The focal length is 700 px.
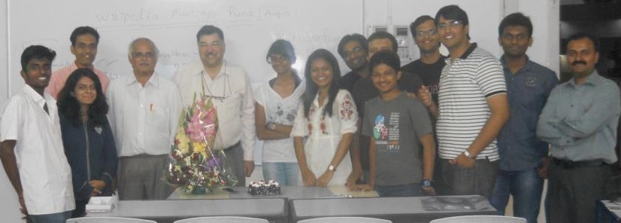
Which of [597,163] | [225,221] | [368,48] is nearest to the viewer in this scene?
[225,221]

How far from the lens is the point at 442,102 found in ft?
13.7

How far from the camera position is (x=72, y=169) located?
4.19 meters

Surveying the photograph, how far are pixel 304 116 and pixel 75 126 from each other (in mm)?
1436

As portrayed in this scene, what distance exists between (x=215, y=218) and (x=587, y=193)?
2.28 metres

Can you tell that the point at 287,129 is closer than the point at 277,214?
No

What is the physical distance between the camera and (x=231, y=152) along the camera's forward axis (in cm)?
499

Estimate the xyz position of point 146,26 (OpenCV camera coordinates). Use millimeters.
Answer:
(-1206, -621, 5156)

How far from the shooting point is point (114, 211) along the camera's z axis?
126 inches

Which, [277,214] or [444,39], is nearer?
[277,214]

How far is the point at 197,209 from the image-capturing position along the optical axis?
3236mm

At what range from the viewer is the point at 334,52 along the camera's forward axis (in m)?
5.18

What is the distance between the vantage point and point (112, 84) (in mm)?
4941

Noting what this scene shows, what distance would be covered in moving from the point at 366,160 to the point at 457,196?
1.12 metres

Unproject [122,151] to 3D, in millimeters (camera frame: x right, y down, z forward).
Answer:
(-1294, 272, 4844)

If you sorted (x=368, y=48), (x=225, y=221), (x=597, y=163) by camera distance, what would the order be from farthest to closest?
(x=368, y=48)
(x=597, y=163)
(x=225, y=221)

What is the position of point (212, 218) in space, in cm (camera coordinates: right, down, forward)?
(-41, 44, 291)

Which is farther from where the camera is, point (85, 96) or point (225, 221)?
point (85, 96)

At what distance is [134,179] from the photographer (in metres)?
4.81

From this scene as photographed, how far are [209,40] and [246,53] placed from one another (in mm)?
296

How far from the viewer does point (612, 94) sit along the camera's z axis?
158 inches

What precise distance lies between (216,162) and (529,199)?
1958mm

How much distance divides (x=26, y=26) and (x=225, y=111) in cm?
159
